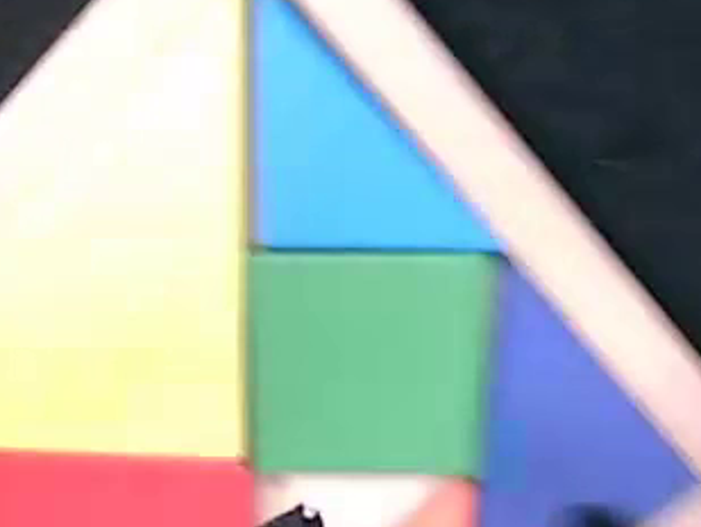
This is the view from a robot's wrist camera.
To push the dark blue parallelogram toward the green square, should I put my hand on the right or left side of the dark blue parallelogram, as seen from the camera? Answer: right
From the camera's view, does putting your hand on the right side of the dark blue parallelogram and pushing move the dark blue parallelogram toward the yellow triangle at pixel (75,328)? Answer: yes
Would pulling the yellow triangle at pixel (75,328) toward the green square mean dragging it to the left in the image? Answer: no
